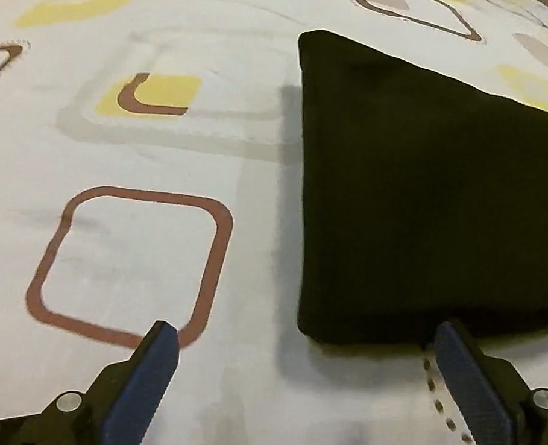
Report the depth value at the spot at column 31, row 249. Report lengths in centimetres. Roughly 18.9cm.
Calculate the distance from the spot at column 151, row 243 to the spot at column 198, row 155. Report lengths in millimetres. Best guess: 78mm.
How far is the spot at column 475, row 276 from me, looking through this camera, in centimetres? 14.4cm.
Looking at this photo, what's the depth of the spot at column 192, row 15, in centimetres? Estimated at 42.6cm.
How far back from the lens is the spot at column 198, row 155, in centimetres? I'd estimate 24.9cm.
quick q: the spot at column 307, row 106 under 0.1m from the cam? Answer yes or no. no
